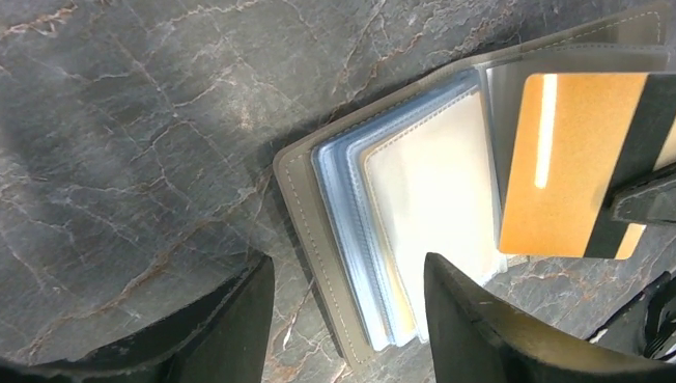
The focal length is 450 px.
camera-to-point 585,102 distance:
14.3 centimetres
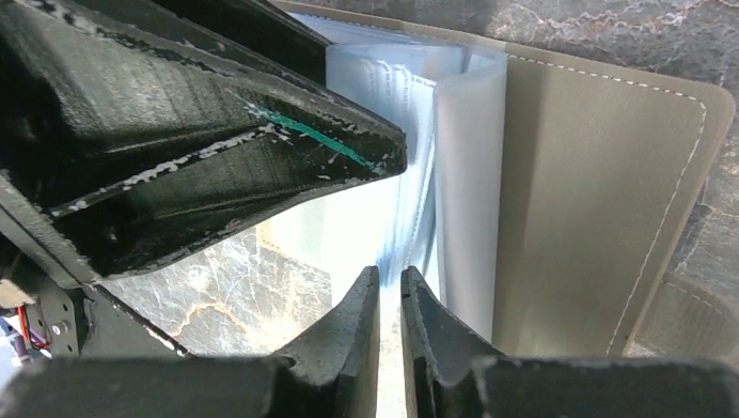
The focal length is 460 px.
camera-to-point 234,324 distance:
25.6 centimetres
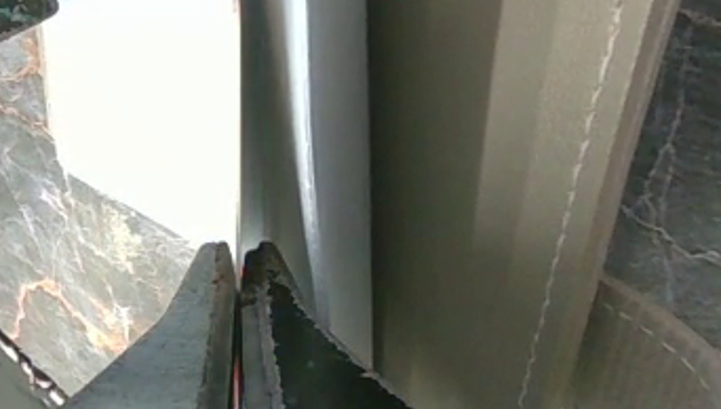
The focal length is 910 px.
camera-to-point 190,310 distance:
11.0 centimetres
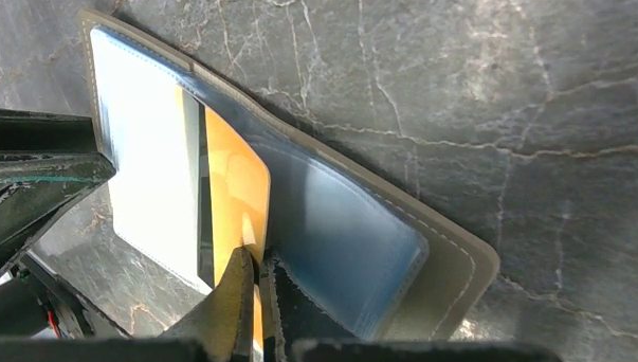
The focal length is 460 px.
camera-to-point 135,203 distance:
19.8 centimetres
